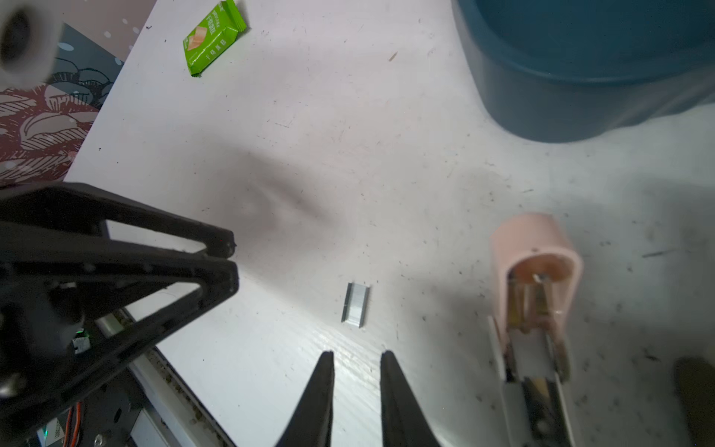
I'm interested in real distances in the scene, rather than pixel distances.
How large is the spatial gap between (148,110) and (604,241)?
45.4 centimetres

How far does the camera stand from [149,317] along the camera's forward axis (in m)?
0.101

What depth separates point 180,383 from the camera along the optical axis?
0.683ft

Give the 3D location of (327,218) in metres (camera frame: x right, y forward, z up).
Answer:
(-0.021, 0.183, 0.001)

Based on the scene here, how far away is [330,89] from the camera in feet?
0.689

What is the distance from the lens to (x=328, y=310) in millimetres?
167

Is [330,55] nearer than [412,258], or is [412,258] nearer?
[412,258]

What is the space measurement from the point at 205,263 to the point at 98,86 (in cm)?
52.6

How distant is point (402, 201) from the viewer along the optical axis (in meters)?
0.165

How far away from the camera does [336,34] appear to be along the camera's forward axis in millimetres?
223

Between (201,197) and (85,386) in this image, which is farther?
(201,197)

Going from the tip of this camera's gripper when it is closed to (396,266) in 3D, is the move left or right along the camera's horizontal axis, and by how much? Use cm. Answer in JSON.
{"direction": "right", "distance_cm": 2.6}

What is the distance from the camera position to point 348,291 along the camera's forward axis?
0.165m

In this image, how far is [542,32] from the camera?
15.3 centimetres

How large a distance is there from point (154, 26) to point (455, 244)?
499mm

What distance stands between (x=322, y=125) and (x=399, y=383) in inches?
7.06

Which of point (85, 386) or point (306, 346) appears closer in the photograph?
point (85, 386)

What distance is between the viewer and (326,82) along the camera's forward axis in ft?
0.702

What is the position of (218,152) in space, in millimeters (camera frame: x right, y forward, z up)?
(-136, 247, 62)

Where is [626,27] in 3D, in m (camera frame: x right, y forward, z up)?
(0.148, 0.137, 0.099)

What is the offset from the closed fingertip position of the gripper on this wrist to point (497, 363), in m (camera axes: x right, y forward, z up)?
(0.066, 0.021, -0.012)

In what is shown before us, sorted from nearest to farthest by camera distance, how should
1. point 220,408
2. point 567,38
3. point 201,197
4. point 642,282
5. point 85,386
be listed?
point 85,386
point 642,282
point 567,38
point 220,408
point 201,197

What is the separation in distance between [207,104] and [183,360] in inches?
9.26

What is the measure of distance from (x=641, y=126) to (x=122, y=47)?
65.7 cm

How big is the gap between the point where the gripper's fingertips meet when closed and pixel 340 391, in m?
0.076

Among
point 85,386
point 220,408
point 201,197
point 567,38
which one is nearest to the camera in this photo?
point 85,386

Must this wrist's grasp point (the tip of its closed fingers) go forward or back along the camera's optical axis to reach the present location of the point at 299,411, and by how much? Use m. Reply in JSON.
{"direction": "back", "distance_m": 0.028}
